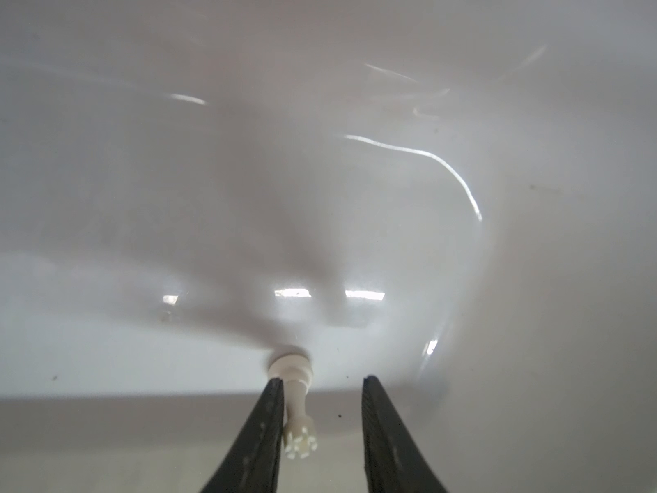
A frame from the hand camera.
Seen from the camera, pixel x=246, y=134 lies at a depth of 7.3cm.
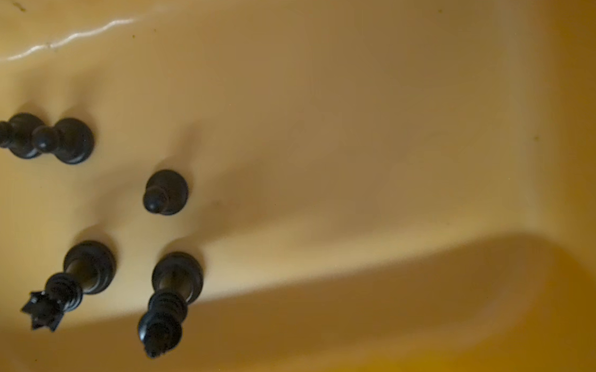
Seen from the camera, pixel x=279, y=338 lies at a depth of 14.1cm.
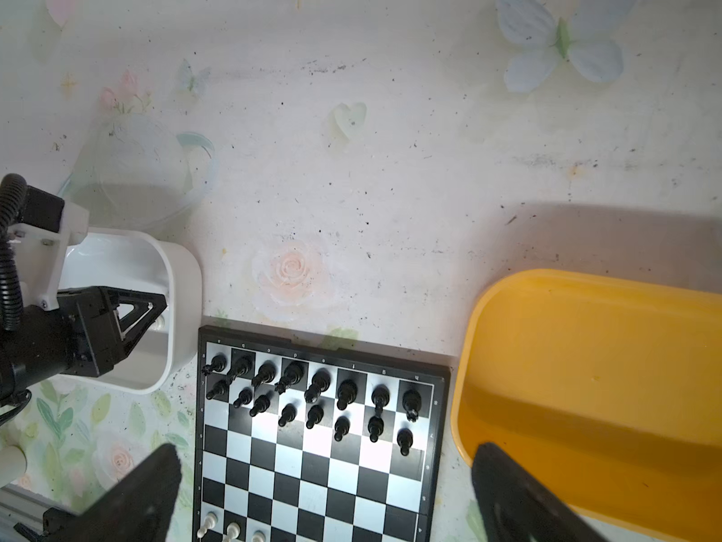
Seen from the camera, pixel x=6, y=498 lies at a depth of 42.5cm.
